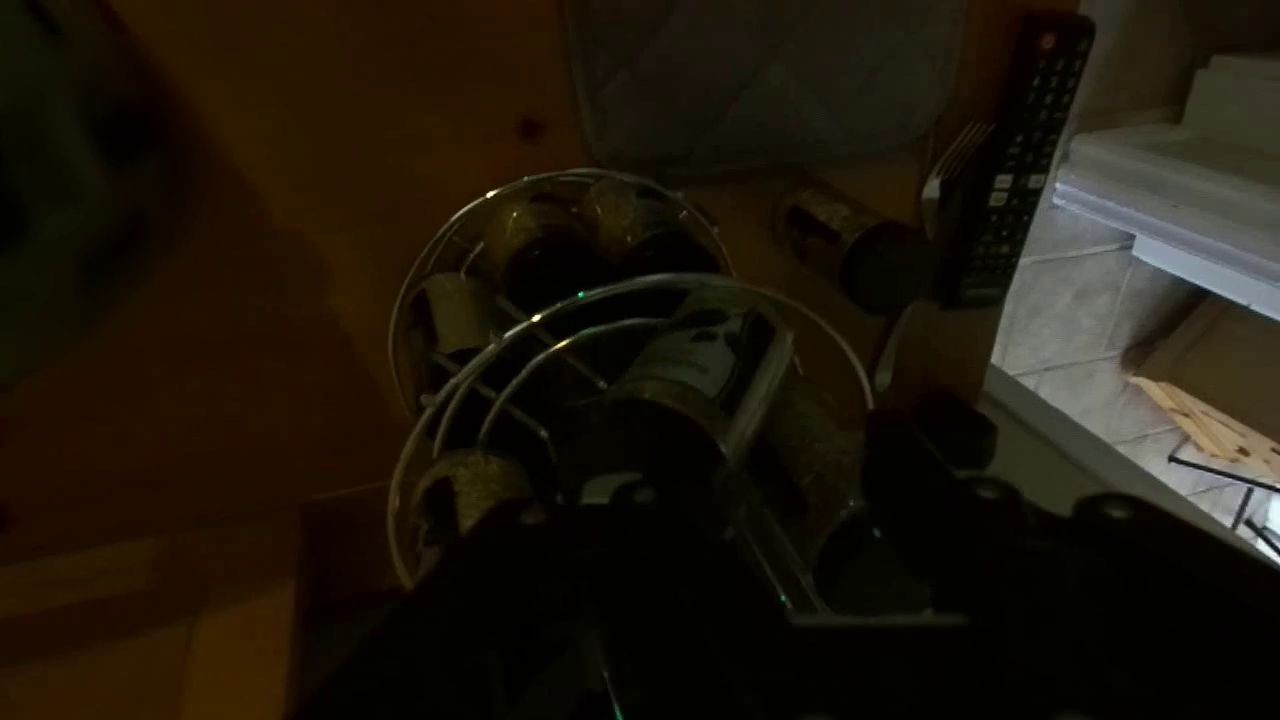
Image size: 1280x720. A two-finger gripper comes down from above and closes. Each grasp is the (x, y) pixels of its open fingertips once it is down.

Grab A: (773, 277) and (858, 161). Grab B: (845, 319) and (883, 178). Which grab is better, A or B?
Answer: B

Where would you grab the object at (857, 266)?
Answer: [[822, 306], [903, 195]]

